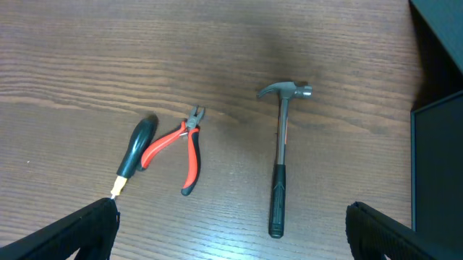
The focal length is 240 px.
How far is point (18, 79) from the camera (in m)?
0.34
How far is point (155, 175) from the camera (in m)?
0.29
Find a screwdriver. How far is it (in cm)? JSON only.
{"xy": [142, 136], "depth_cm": 28.7}
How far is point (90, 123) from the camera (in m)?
0.32
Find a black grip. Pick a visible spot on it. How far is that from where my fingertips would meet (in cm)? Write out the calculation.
Where the fingertips would meet: at (230, 213), depth ≈ 9.5 cm
Black grip: at (278, 184), depth ≈ 27.1 cm
Ahead = object depth - fingertip depth = 27.1 - 9.5 = 17.6 cm
Right of the fingertips ≈ 5.4 cm
Down from the fingertips ≈ 2.9 cm
Total distance = √(ahead² + right² + down²) = √(17.6² + 5.4² + 2.9²) = 18.6 cm
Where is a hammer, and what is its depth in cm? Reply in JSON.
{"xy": [288, 91], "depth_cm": 29.0}
